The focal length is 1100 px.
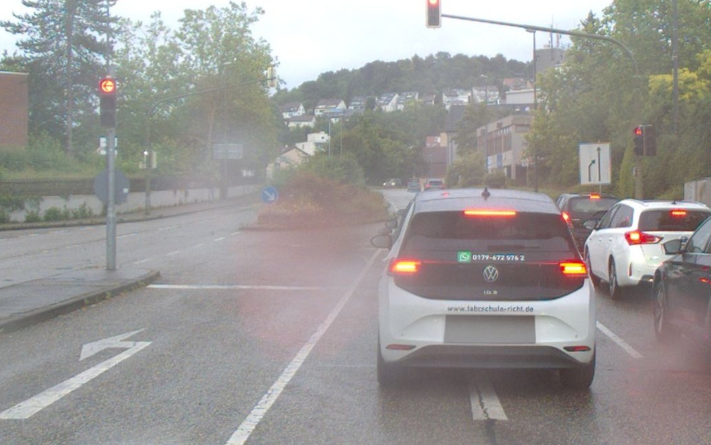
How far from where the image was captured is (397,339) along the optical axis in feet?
27.5

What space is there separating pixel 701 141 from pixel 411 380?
2521 centimetres

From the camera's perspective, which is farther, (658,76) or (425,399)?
(658,76)

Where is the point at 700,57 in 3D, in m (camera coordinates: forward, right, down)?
(53.05, 17.08, -7.81)

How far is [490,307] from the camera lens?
323 inches

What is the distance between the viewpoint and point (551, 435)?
8.20 metres

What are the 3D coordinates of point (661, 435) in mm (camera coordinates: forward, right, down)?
(7274, 2063, 1368)

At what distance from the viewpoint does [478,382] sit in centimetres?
833

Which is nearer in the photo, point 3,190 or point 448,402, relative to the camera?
point 448,402

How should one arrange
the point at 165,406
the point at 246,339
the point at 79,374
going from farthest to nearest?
1. the point at 246,339
2. the point at 79,374
3. the point at 165,406

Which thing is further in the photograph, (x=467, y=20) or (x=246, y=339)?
(x=467, y=20)

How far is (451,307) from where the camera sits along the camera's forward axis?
8.23 m

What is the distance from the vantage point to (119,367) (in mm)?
9975

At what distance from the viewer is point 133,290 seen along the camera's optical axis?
664 inches

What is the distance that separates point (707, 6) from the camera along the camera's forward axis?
2211 inches

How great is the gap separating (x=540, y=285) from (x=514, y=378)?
79 cm

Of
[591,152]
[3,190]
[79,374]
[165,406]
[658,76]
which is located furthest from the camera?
[658,76]

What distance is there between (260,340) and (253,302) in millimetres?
3593

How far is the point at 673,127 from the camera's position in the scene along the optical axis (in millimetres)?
34189

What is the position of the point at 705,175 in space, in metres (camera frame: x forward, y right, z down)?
(30.85, 10.08, -1.30)

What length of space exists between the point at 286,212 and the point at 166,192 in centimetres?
2846

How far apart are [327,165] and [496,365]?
36.6 metres

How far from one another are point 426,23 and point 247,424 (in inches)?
993
